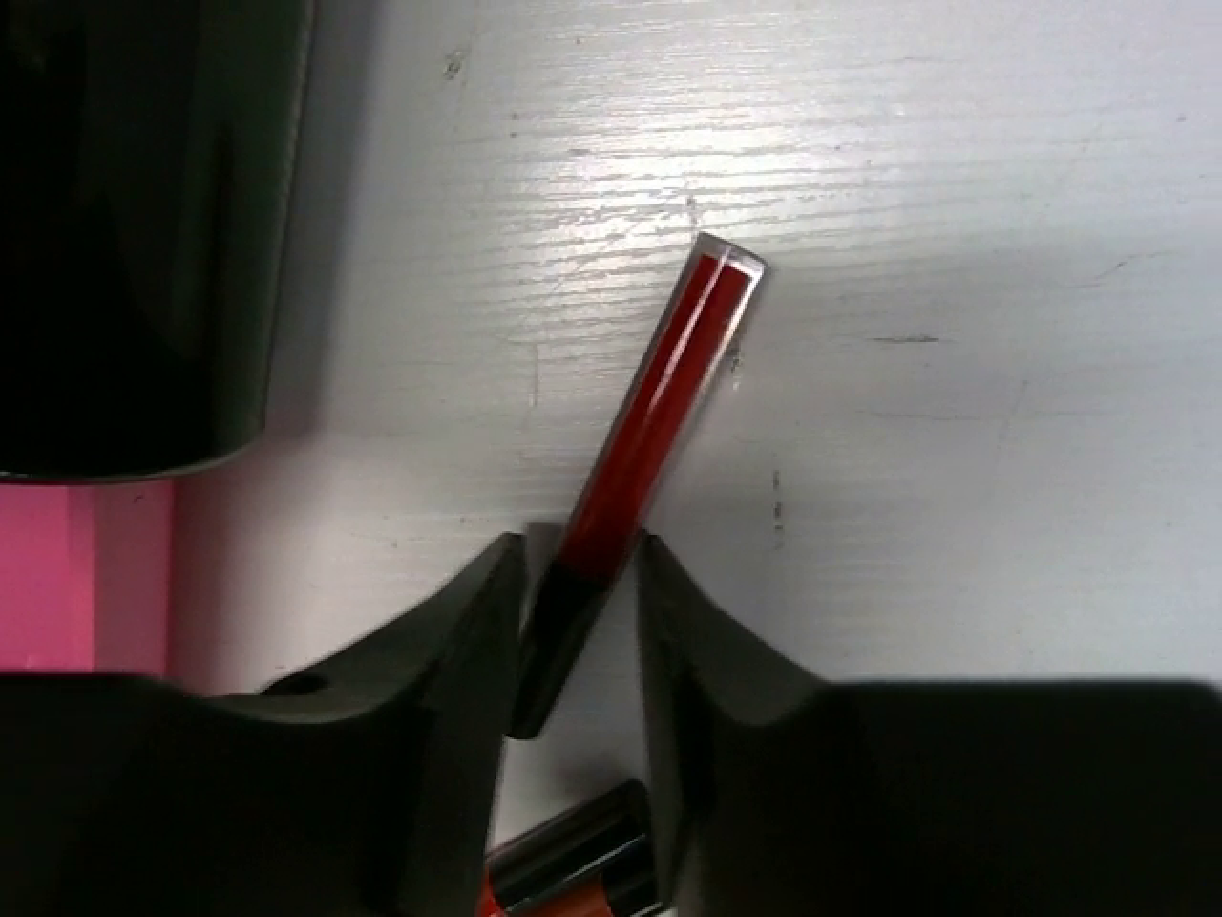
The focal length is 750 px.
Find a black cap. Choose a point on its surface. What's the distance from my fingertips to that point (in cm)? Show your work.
Where the fingertips would meet: pixel (579, 553), depth ~ 14.9 cm
Black cap: pixel (587, 839), depth ~ 15.7 cm
Forward = object depth - fingertip depth = 15.7 - 14.9 = 0.8 cm
Right of the fingertips ~ 0.1 cm
Down from the fingertips ~ 6.1 cm
Distance = sqrt(forward**2 + right**2 + down**2) = sqrt(0.8**2 + 0.1**2 + 6.1**2) = 6.2 cm
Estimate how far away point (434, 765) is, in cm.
7.2
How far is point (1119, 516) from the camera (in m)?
0.137
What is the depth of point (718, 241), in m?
0.134
